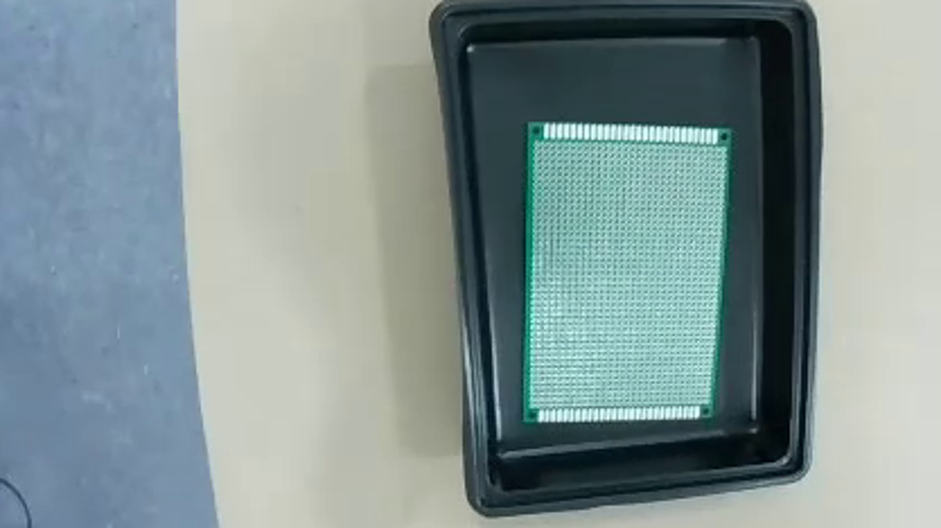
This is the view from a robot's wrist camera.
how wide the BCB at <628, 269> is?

7.9 cm

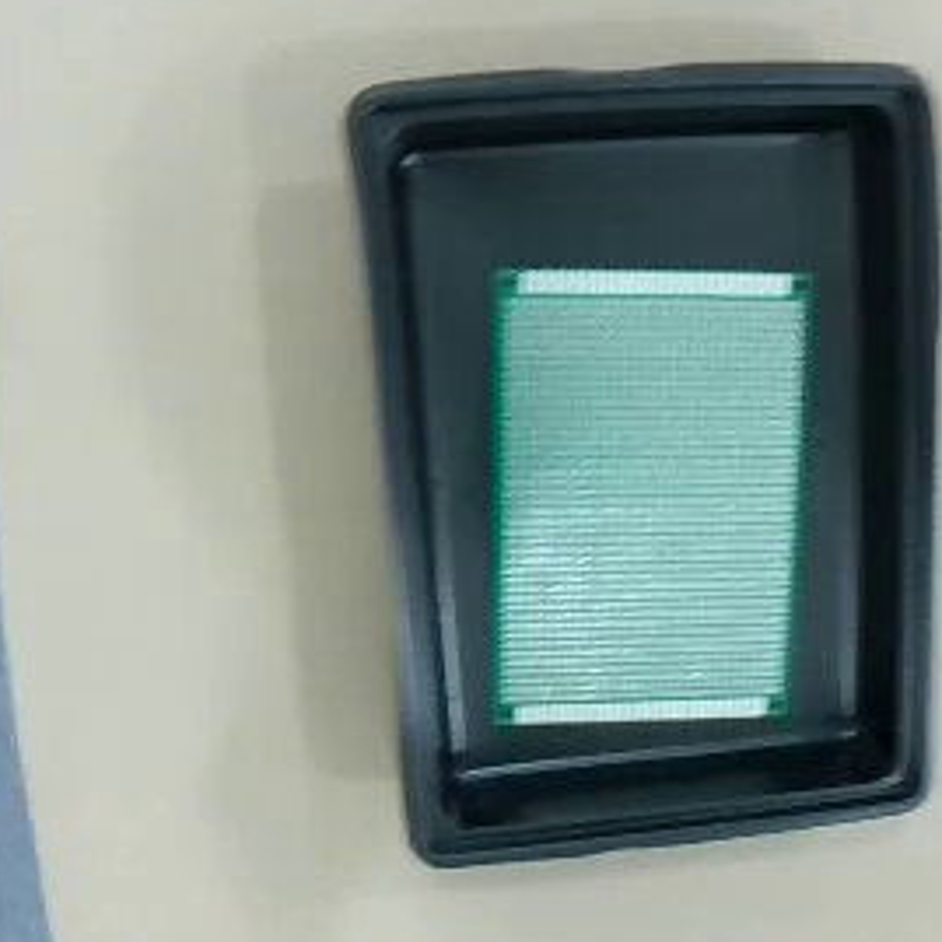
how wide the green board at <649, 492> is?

8.1 cm

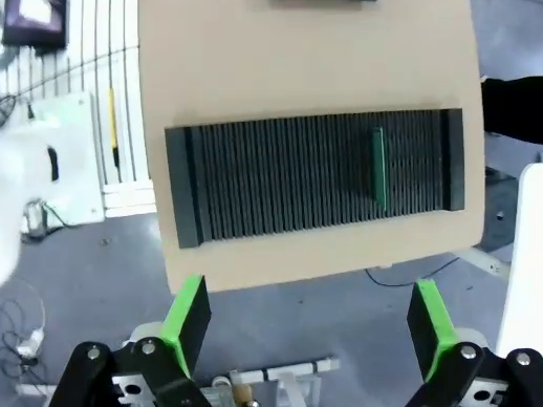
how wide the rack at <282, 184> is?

17.5 cm

